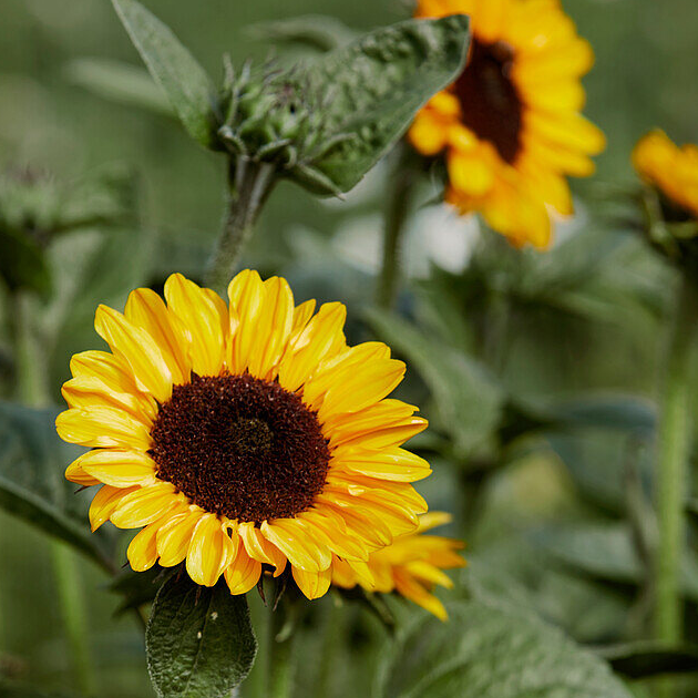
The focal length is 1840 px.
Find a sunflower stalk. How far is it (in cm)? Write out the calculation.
Location: (673, 468)
Edges: (666, 639), (684, 277)
Apparent size = sqrt((684 - 666)^2 + (639 - 277)^2) = 362 px
Real size: about 18.4 cm
Depth = focal length * real size / apparent size = 1840 * 18.4 / 362 = 93.5 cm
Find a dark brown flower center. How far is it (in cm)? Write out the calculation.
Location: (240, 448)
Edges: (156, 419), (326, 478)
Apparent size = sqrt((326 - 156)^2 + (478 - 419)^2) = 180 px
Real size: about 6.4 cm
Depth = focal length * real size / apparent size = 1840 * 6.4 / 180 = 65.4 cm
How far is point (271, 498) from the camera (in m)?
0.65
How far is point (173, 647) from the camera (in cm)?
63.6
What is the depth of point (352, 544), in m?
0.64
